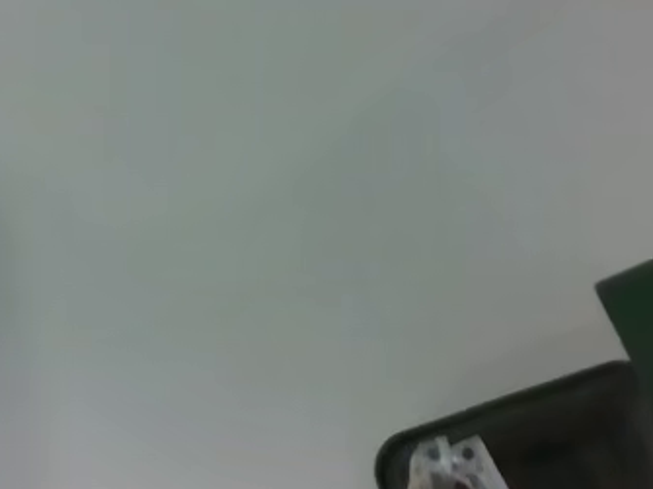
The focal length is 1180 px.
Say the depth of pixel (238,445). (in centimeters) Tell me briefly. Looks like 27cm.
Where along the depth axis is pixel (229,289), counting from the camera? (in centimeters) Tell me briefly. 28cm from the camera.
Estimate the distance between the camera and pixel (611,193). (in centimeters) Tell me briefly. Roughly 29cm from the viewpoint.
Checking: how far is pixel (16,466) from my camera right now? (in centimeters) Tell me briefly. Close to 27cm.
